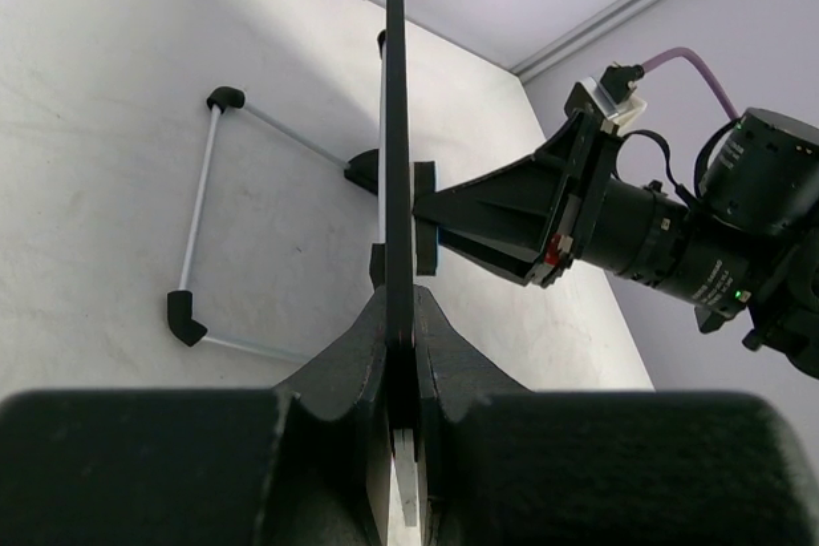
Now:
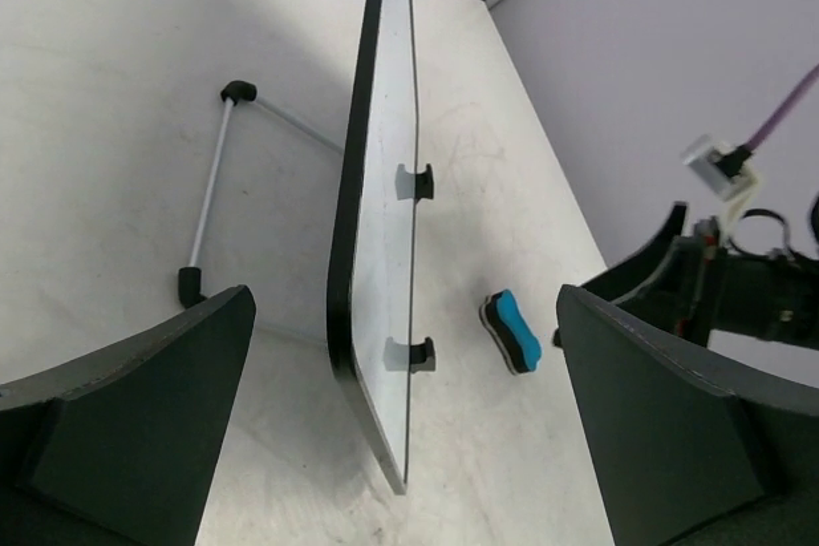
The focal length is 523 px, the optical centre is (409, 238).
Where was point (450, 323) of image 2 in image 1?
hidden
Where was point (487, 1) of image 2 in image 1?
[521, 77]
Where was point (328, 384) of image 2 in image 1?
hidden
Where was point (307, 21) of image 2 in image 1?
[358, 87]
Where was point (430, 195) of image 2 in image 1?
hidden
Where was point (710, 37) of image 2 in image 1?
hidden
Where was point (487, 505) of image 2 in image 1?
out of view
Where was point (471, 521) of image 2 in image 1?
out of view
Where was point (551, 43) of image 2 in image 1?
hidden
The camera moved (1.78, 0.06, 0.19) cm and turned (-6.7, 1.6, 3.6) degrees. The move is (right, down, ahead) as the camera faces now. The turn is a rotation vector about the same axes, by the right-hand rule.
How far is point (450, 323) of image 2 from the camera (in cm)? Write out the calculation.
Same point in image 1: hidden, so can't triangulate
Depth ≈ 41.9 cm
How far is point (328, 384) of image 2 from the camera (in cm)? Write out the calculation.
Same point in image 1: hidden, so can't triangulate
Depth ≈ 30.3 cm
